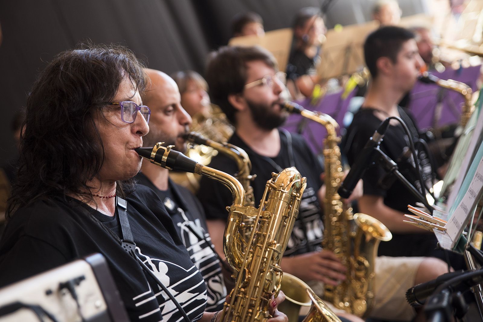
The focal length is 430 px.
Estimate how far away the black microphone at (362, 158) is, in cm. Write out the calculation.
Edge pixels: (390, 118), (339, 195)
Real size across the view ≈ 42.5 cm
Apparent size = √((390 - 339)² + (195 - 118)²) = 92 px
Distance = focal length · real size / apparent size = 430 · 42.5 / 92 = 198.6 cm
